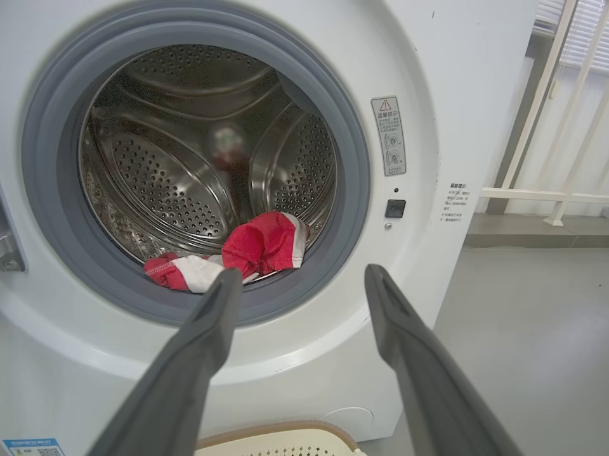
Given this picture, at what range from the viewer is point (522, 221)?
158.5 cm

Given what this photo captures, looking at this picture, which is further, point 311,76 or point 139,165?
point 139,165

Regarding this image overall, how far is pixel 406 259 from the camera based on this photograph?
385 mm

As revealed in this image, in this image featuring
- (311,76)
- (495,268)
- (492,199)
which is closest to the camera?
(311,76)

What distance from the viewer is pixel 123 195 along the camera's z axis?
67.2 centimetres

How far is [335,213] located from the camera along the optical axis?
1.231ft

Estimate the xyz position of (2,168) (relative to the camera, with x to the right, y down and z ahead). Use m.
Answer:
(-0.272, -0.054, 0.275)

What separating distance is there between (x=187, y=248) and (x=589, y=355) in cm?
113.2

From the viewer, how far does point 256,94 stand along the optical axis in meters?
0.604

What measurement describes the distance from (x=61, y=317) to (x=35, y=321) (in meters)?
0.025

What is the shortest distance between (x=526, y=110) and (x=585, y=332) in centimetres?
100.9

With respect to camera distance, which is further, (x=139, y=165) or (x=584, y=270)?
(x=584, y=270)

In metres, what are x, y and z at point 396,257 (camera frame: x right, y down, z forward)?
(0.117, 0.038, 0.390)

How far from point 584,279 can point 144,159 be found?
1627mm

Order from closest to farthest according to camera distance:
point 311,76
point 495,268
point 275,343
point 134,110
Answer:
point 311,76 → point 275,343 → point 134,110 → point 495,268

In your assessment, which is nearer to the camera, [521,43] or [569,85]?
[521,43]

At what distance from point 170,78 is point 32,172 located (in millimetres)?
387

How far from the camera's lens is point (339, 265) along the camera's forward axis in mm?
381

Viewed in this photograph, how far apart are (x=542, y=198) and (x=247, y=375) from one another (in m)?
1.772

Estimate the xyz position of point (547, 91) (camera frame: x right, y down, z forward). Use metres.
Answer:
(1.116, -0.630, 1.375)

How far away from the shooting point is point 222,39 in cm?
26.3

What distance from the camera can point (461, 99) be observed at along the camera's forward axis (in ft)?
0.998

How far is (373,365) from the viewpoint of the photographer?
44.4cm
